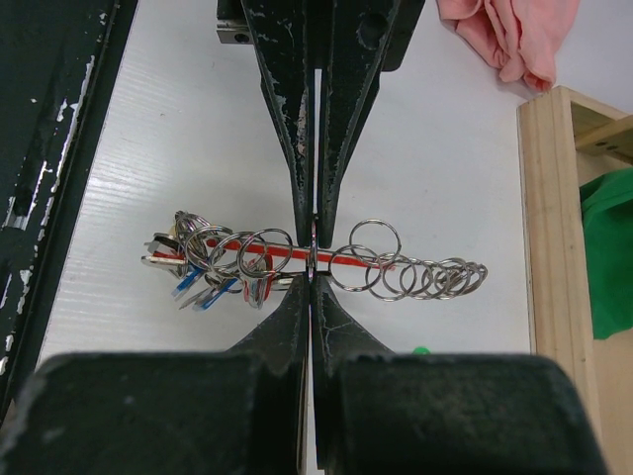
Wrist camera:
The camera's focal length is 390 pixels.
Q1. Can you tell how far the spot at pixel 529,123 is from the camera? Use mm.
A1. 419mm

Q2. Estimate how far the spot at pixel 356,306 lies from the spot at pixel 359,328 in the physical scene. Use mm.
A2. 218mm

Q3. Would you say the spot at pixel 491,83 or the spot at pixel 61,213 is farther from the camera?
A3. The spot at pixel 491,83

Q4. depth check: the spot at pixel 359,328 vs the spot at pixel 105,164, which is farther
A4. The spot at pixel 105,164

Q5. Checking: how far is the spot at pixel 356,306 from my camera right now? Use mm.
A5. 308mm

